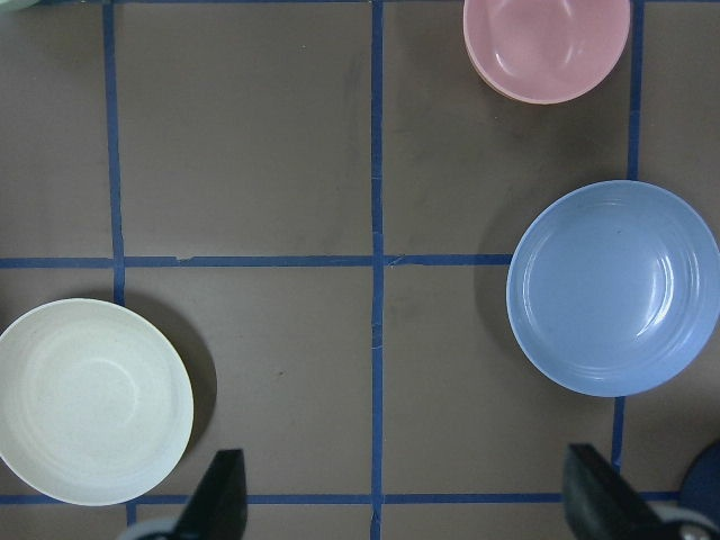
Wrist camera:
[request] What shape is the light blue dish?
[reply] The light blue dish is round.
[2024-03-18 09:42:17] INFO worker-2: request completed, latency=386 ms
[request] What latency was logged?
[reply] 386 ms
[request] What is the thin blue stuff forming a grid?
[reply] Strips of tape
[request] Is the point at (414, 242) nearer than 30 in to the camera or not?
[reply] Yes
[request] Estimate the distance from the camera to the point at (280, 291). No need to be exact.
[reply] 20 in
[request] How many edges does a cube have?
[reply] A cube has 12 edges.
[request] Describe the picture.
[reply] A gripper is above a brownish-grey surface marked with a blue tape grid, with white, pink and light blue dishes on it.
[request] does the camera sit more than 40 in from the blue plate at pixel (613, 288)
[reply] No
